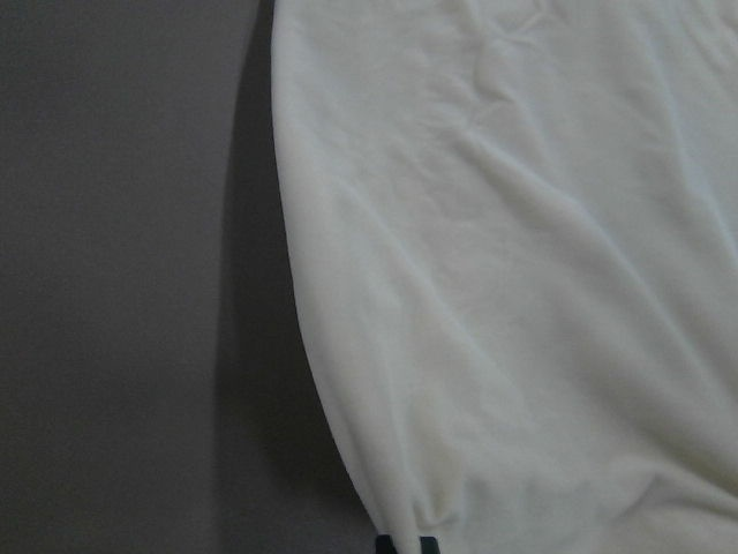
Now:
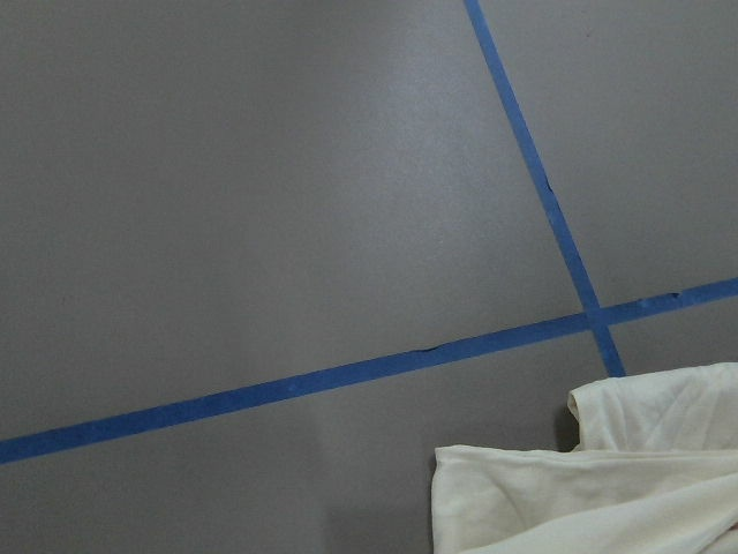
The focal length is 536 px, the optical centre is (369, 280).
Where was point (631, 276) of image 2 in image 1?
out of view
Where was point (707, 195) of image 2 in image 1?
out of view
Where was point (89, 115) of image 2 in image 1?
out of view
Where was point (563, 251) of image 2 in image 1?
out of view
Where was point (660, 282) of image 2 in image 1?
out of view
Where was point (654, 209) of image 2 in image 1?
out of view
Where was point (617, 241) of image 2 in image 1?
out of view
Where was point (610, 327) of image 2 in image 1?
out of view
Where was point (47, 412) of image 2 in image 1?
out of view
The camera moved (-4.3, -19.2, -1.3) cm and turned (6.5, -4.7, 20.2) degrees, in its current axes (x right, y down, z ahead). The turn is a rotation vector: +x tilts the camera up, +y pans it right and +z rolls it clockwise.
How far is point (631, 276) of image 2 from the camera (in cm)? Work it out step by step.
In image 1: out of view, so can't triangulate
Estimated depth: about 30.3 cm
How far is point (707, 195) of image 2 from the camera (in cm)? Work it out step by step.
In image 1: out of view, so can't triangulate
Estimated depth: about 32.8 cm
